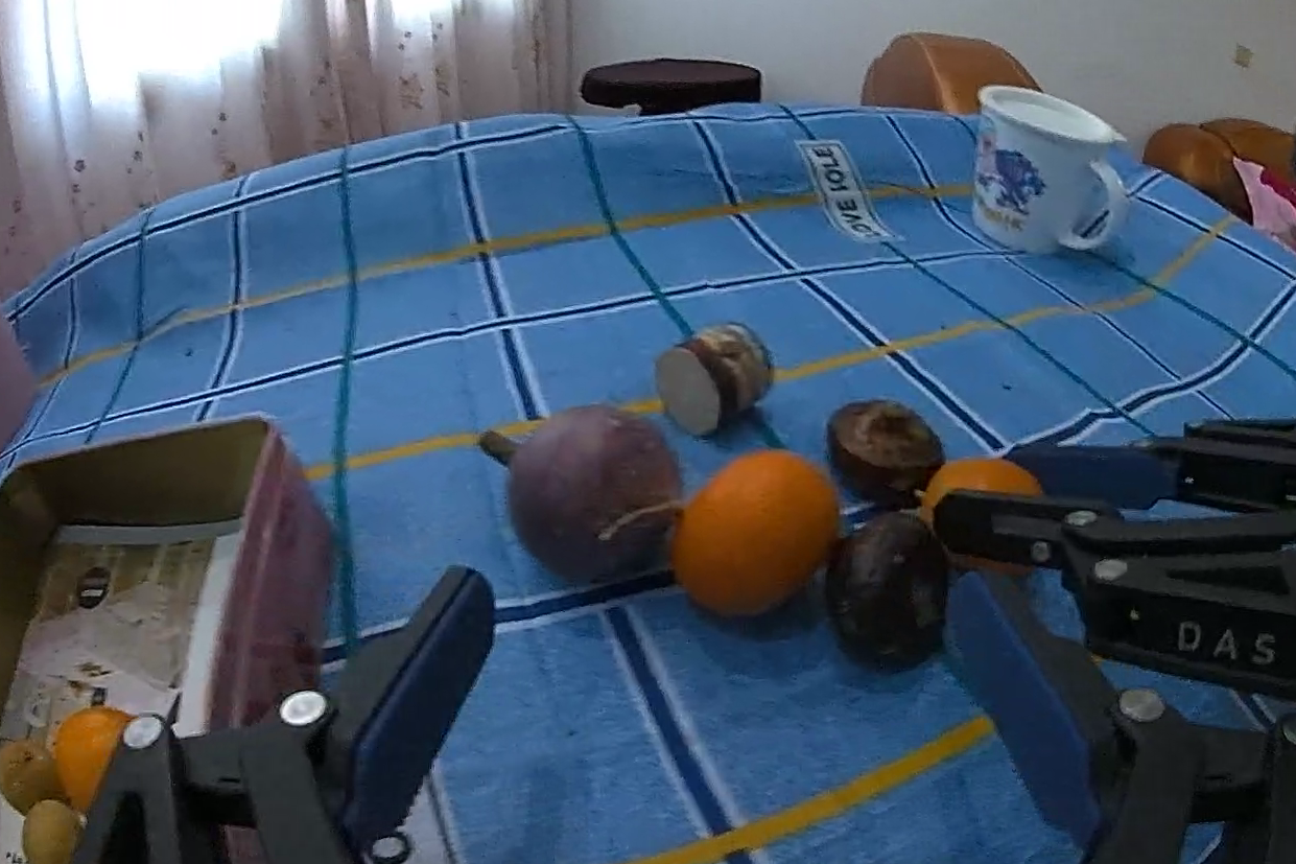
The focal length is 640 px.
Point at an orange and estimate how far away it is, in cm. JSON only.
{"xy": [760, 528], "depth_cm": 15.3}
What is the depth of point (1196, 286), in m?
0.333
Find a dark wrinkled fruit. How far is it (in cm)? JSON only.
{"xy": [888, 575], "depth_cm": 15.2}
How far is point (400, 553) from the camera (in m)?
0.180
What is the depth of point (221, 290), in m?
0.291
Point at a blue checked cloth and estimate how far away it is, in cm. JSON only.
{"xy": [806, 844], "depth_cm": 11.9}
